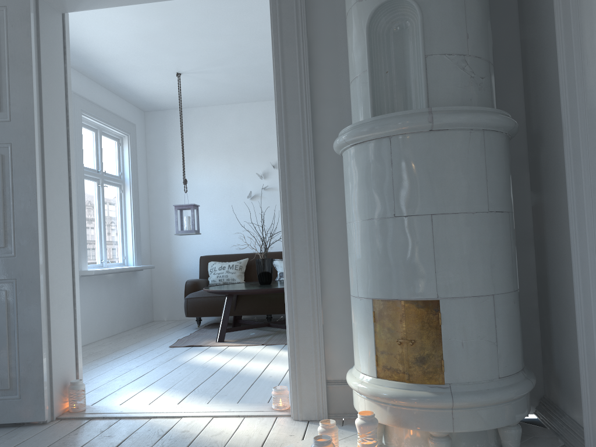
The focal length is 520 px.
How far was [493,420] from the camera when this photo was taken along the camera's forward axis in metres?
1.90

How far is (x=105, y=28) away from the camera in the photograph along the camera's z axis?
14.4ft

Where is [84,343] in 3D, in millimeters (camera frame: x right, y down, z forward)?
(-2143, 1109, 5172)

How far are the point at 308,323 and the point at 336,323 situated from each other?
15cm

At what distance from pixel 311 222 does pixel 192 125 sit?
15.6ft

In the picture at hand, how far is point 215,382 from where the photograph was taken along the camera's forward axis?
339 cm

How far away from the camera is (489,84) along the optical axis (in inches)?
82.2

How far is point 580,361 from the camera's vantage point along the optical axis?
6.06ft

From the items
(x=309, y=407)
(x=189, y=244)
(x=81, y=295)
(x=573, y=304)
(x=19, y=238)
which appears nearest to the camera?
(x=573, y=304)

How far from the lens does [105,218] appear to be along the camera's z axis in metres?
5.91

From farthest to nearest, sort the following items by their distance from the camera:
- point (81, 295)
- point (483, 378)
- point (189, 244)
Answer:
point (189, 244) > point (81, 295) > point (483, 378)

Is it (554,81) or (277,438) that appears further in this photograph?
(277,438)

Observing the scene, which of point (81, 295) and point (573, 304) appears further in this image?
point (81, 295)

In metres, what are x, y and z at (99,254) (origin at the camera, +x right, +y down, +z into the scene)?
(-2.19, 0.24, 5.69)

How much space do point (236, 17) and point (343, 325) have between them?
9.67ft

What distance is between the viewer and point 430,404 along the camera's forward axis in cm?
188

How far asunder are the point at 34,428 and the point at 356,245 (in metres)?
1.92

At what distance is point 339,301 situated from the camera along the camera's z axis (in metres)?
2.59

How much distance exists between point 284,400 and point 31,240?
157cm

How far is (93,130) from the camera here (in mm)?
5716

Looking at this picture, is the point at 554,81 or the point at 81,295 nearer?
the point at 554,81

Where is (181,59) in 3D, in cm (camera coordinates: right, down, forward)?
(-117, -174, 519)

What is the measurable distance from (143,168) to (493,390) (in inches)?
229
